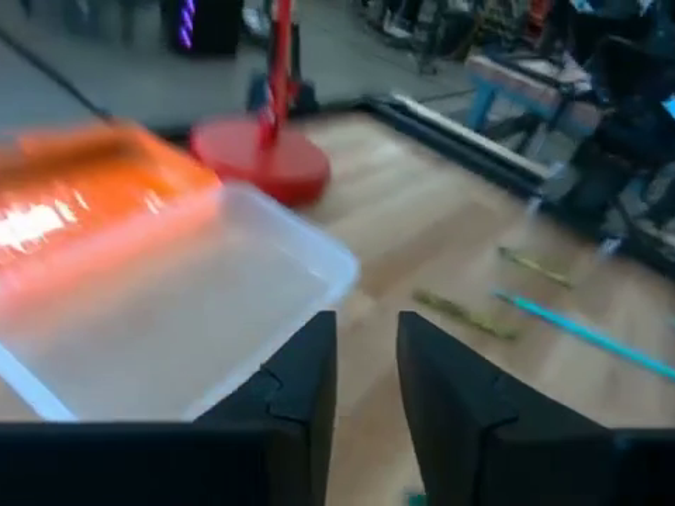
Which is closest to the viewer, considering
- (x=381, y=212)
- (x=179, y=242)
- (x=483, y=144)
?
(x=179, y=242)

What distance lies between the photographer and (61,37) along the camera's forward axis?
2.921 m

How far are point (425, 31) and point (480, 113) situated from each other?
12.993 feet

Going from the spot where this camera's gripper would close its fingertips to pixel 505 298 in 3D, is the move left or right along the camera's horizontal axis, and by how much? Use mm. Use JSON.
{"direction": "right", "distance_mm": 150}

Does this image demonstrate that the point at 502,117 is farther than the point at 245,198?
Yes

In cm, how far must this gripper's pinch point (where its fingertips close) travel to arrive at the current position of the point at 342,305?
25.1

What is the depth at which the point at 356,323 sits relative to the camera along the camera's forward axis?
34.6 cm

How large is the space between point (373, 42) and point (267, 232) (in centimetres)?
511.5

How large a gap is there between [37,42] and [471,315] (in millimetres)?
3355

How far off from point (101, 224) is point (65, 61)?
2925 mm

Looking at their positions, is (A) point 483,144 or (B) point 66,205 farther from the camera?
(A) point 483,144

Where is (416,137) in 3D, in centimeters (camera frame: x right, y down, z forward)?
(12.4, -18.1, 71.4)

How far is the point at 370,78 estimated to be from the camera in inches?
152.79

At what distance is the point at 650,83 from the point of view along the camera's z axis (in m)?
0.380

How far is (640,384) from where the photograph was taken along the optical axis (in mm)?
383

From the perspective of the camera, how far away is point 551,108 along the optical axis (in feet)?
4.905

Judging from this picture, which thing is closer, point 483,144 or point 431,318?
point 431,318

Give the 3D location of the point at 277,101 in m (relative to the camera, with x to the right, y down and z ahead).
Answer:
(-0.059, -0.148, 0.447)

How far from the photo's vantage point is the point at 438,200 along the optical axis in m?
0.563

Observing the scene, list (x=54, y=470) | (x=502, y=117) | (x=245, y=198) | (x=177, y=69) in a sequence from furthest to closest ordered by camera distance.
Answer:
(x=177, y=69), (x=502, y=117), (x=245, y=198), (x=54, y=470)

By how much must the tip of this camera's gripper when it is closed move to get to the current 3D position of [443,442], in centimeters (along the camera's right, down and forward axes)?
(0.9, 1.2, -3.4)

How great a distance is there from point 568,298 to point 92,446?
499mm

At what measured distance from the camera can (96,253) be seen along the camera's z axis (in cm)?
28.8

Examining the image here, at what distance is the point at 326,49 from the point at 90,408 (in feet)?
14.698

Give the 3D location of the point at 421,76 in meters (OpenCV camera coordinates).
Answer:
(0.809, -1.713, 4.432)

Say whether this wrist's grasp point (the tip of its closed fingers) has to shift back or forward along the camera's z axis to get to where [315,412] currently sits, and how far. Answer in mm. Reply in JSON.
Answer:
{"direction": "back", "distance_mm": 42}

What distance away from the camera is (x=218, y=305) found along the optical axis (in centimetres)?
31.9
